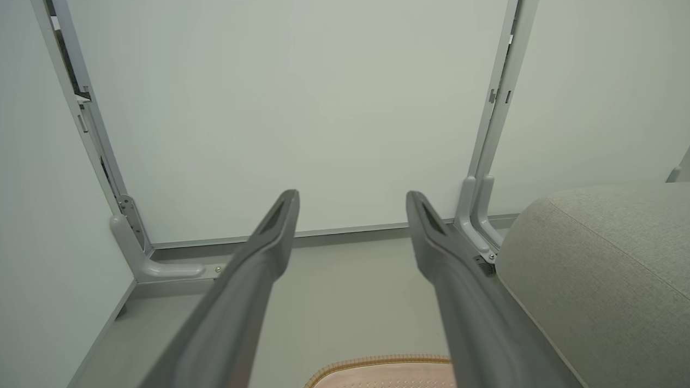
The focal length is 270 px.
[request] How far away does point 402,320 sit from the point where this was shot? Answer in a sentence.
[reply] I'd say 65.6cm.
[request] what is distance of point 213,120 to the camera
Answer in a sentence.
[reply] I'd estimate 61.7cm.
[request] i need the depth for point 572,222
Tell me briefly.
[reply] 47.5cm or so.
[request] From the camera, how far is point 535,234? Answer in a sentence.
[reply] It's about 53.1cm away.
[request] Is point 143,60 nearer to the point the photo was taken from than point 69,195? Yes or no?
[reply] no
